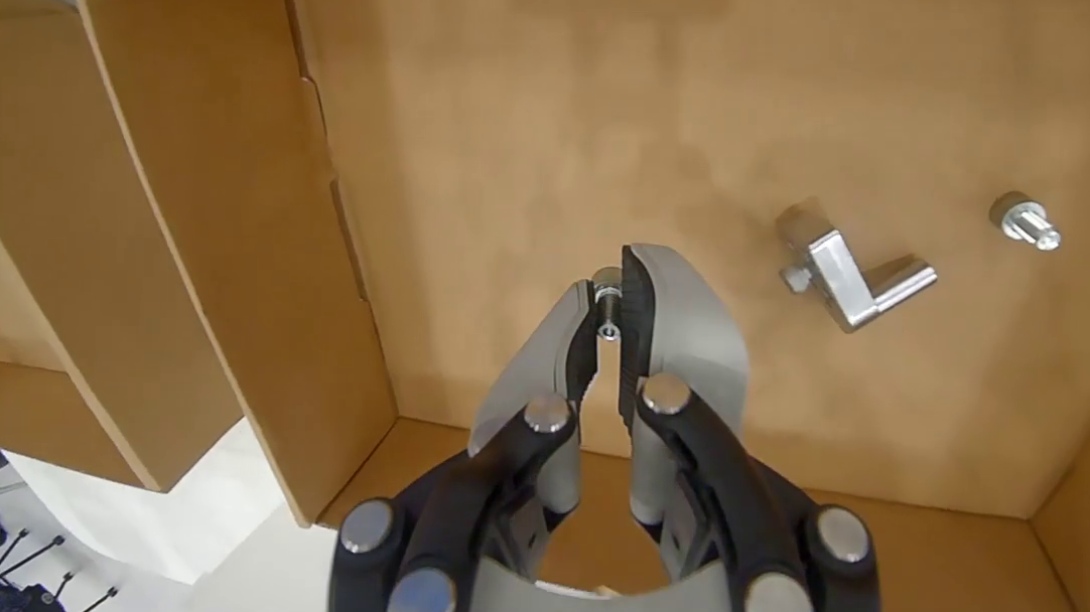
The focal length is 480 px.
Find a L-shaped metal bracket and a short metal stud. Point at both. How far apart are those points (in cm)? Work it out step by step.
L-shaped metal bracket: at (840, 276), depth ~ 14.5 cm
Short metal stud: at (1024, 219), depth ~ 13.9 cm
Offset in the image plane ~ 5.5 cm
Depth offset = 14.5 - 13.9 = 0.6 cm
Total distance = sqrt(offset in the image plane**2 + depth offset**2) = sqrt(5.5**2 + 0.6**2) = 5.5 cm
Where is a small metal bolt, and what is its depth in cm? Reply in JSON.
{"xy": [608, 315], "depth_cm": 12.2}
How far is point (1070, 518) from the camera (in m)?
0.182
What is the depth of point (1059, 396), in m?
0.173
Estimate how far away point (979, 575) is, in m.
0.182
